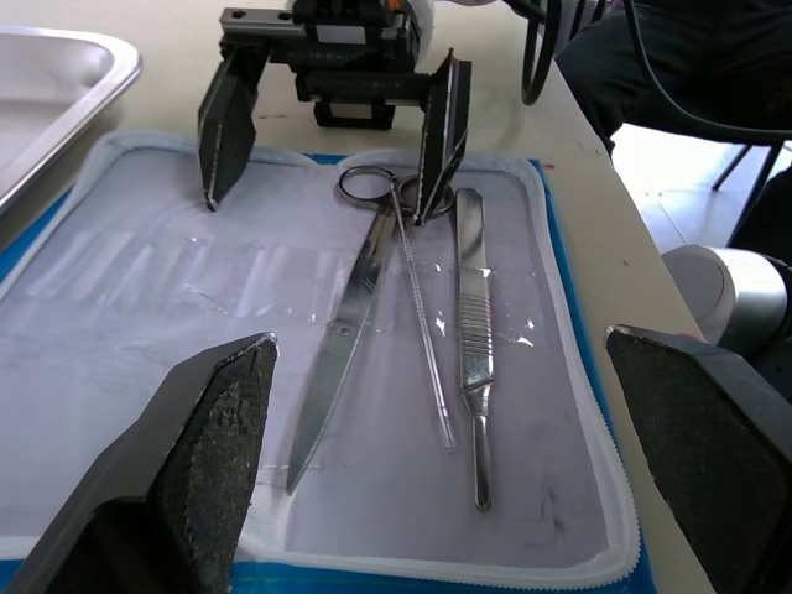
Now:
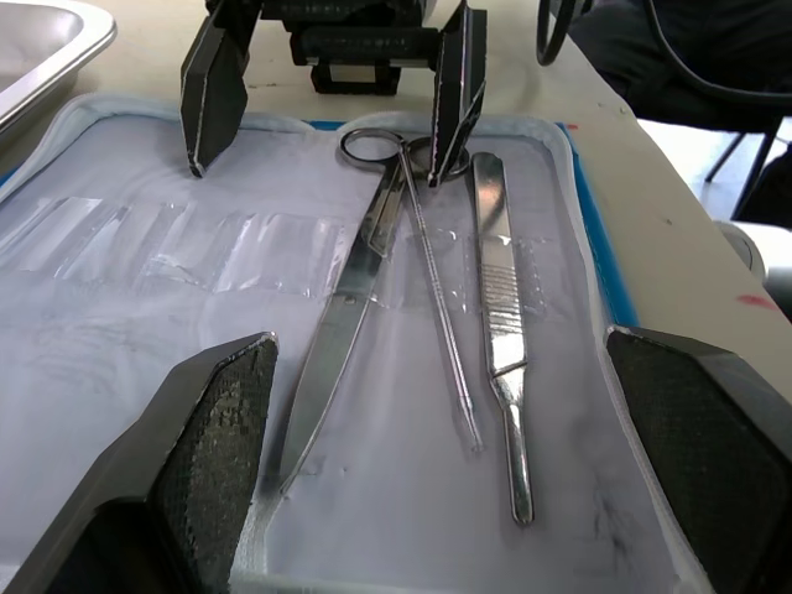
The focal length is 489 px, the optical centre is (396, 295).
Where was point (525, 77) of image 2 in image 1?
[510, 114]
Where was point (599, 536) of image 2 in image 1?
[543, 518]
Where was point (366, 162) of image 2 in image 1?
[361, 201]
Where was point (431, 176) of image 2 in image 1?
[416, 217]
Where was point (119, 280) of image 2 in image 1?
[153, 307]
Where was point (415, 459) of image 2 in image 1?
[400, 458]
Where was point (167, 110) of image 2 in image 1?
[184, 144]
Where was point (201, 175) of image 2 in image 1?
[215, 209]
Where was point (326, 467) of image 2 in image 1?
[328, 464]
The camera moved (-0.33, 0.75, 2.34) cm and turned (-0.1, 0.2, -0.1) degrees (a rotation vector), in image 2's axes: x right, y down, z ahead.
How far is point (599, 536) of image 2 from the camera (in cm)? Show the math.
Match in image 1: (543, 518)
Lens distortion: small
Without the rotation = (543, 518) rotated by (0.1, -0.2, 0.1) degrees = (541, 517)
Parallax in x = 541 − 599 = -58 px
Pixels from centre = 541 − 396 = 145 px
Depth = (focal length × move right − pixels from centre × move ahead) / parallax = (489 × (-0.33) − 145 × 2.34) / (-58) = (-161.37 − 339.3) / (-58) = -500.67 / (-58) = 8.6 cm
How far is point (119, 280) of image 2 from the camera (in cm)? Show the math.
Match in image 1: (153, 307)
Lens distortion: small
Without the rotation = (153, 307) rotated by (0.1, -0.2, 0.1) degrees = (151, 306)
Parallax in x = 151 − 119 = 32 px
Pixels from centre = 151 − 396 = -245 px
Depth = (focal length × move right − pixels from centre × move ahead) / parallax = (489 × (-0.33) − (-245) × 2.34) / 32 = (-161.37 − (-573.3)) / 32 = 411.93 / 32 = 12.9 cm
